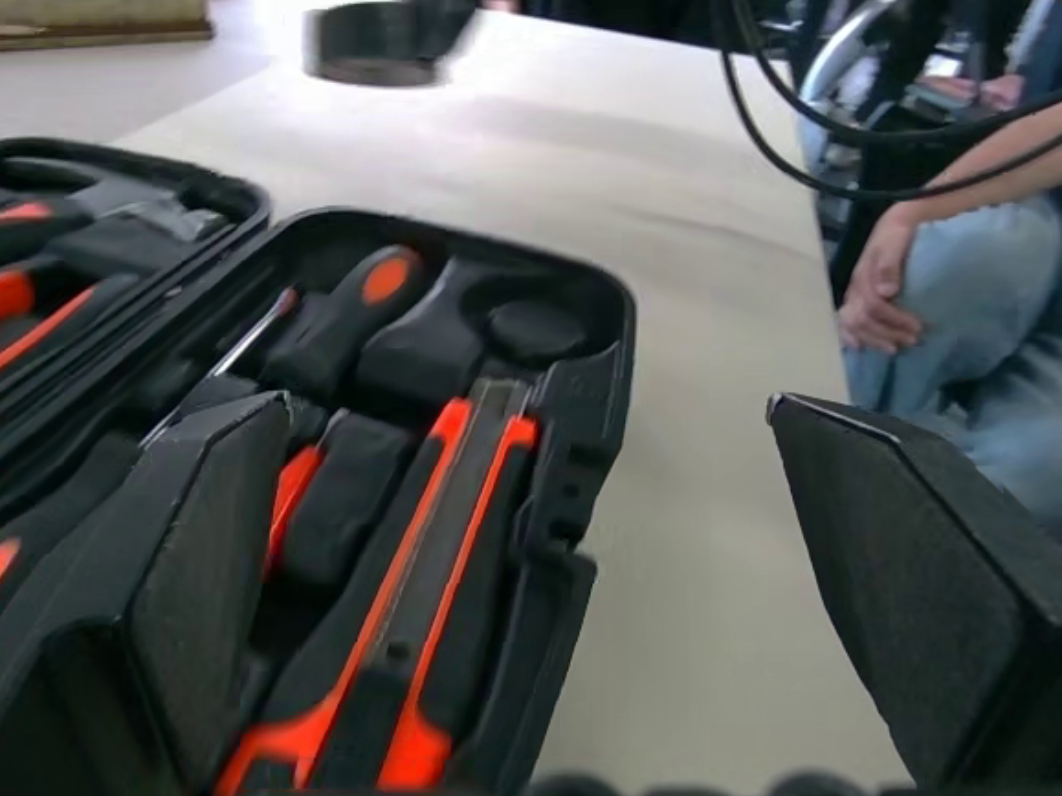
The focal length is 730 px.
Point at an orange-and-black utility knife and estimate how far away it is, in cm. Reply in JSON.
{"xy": [367, 708], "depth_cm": 14.3}
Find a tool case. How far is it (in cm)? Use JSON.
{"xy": [237, 543], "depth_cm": 8.0}
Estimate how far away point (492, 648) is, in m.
0.157
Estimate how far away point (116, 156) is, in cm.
31.3
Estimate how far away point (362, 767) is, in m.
0.134
